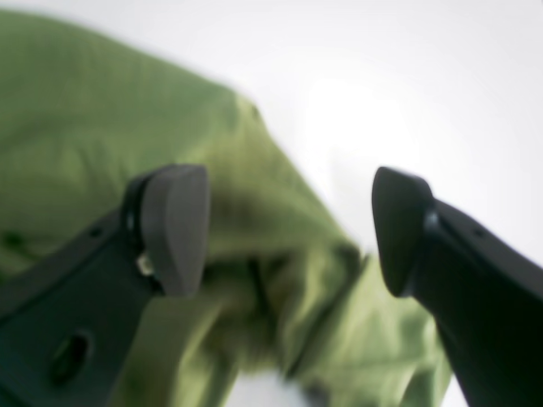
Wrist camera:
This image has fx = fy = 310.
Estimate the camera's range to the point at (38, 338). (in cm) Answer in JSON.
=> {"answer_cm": 5.8}
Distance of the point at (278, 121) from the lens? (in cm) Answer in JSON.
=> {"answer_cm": 25.5}
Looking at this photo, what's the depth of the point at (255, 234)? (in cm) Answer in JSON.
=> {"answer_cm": 18.8}
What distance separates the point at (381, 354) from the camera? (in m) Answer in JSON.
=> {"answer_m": 0.170}
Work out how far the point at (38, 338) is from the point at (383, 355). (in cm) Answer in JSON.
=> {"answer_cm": 16.6}
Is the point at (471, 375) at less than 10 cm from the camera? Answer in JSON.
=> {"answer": true}
